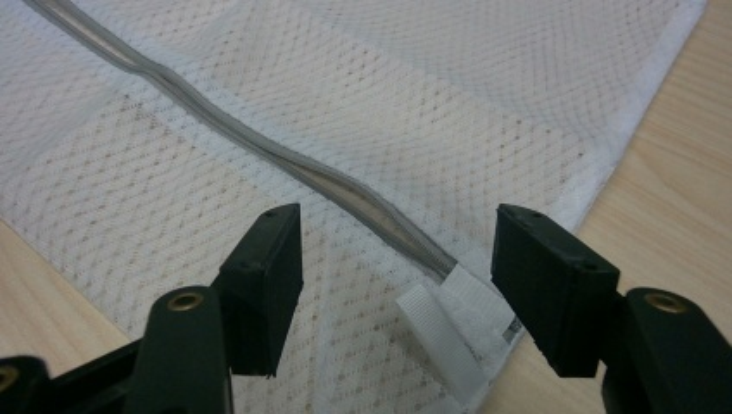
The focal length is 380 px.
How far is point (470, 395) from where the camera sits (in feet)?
0.37

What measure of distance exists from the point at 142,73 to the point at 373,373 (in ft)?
0.54

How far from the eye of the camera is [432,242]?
5.39 inches

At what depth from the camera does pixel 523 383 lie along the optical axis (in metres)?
0.12

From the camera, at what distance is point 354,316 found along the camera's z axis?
12.8cm

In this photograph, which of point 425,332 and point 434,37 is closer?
point 425,332

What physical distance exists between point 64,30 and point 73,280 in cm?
14.3

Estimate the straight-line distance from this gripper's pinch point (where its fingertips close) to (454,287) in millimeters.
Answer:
33

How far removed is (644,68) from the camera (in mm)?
195

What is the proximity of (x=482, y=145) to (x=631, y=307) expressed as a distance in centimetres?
11.1

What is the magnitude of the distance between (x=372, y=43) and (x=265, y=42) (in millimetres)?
55

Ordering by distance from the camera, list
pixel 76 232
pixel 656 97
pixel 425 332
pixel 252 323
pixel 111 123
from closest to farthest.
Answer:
pixel 252 323
pixel 425 332
pixel 76 232
pixel 111 123
pixel 656 97

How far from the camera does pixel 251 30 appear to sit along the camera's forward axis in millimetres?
193

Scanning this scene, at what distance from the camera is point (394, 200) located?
144 mm

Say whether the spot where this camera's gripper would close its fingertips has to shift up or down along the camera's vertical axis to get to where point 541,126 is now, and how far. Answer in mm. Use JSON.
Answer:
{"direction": "up", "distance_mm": 41}

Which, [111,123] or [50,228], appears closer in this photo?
[50,228]

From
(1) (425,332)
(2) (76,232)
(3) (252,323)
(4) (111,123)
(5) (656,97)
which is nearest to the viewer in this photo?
(3) (252,323)

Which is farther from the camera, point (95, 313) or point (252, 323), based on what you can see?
point (95, 313)

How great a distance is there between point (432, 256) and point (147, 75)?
153mm

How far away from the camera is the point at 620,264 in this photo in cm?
14.2

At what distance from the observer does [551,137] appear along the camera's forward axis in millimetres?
161

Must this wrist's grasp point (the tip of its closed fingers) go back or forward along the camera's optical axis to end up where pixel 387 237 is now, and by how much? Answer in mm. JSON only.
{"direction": "forward", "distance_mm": 29}

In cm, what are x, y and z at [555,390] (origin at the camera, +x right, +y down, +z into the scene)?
(6.1, 6.0, 12.1)

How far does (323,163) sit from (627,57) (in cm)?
17.6

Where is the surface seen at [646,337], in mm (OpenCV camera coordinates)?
(43, 20, 56)

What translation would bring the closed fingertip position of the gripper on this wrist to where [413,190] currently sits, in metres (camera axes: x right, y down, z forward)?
(0.010, -0.013, 0.036)

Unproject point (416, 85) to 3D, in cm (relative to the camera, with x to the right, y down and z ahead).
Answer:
(2.5, -5.8, 17.9)
